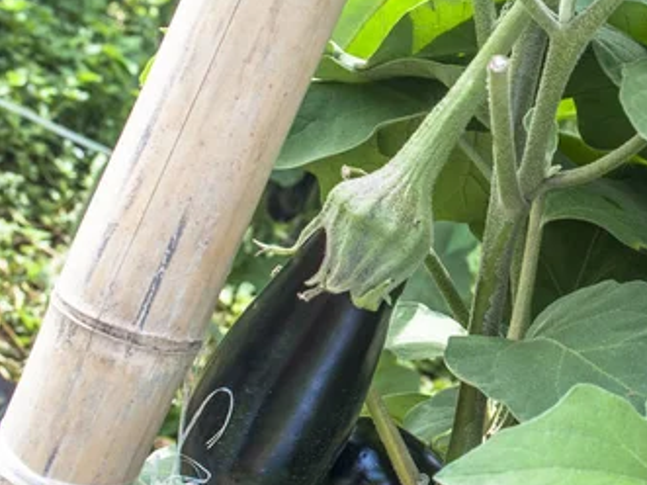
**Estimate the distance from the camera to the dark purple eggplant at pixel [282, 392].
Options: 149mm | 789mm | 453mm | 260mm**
789mm

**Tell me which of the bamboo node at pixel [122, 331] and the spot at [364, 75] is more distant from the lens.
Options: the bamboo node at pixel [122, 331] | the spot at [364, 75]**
the spot at [364, 75]

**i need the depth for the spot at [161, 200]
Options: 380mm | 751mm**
751mm

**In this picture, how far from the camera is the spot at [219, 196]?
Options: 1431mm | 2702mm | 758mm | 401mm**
758mm

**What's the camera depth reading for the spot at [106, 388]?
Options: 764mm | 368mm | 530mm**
764mm

